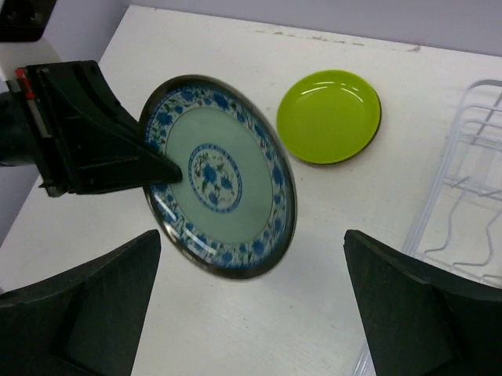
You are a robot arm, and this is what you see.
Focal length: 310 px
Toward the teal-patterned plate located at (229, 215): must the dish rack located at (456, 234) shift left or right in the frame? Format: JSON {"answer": "left"}
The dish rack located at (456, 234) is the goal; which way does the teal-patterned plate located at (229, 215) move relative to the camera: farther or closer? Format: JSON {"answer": "farther"}
